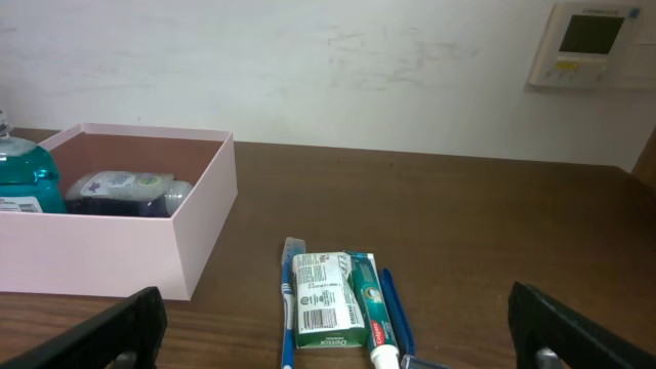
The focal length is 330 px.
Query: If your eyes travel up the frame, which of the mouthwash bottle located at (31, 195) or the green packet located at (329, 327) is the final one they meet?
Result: the mouthwash bottle
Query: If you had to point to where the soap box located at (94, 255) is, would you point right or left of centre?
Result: left
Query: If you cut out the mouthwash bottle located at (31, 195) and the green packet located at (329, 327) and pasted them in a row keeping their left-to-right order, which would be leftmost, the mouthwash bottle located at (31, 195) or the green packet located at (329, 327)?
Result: the mouthwash bottle
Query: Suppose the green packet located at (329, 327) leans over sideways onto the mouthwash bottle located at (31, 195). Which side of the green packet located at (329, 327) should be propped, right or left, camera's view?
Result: left
